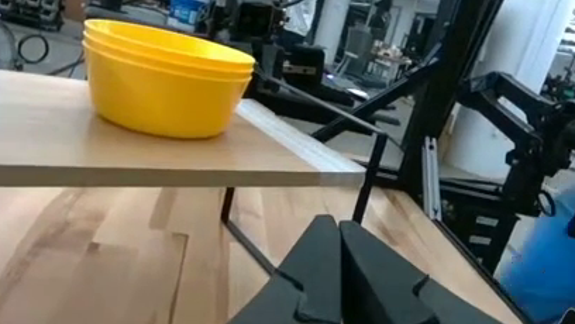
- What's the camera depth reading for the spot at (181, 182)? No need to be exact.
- It's about 0.27 metres away.
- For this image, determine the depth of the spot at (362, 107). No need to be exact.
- Looks like 0.81 metres.
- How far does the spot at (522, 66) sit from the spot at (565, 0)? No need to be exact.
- I'd say 0.61 metres.
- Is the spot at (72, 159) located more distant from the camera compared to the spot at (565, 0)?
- No
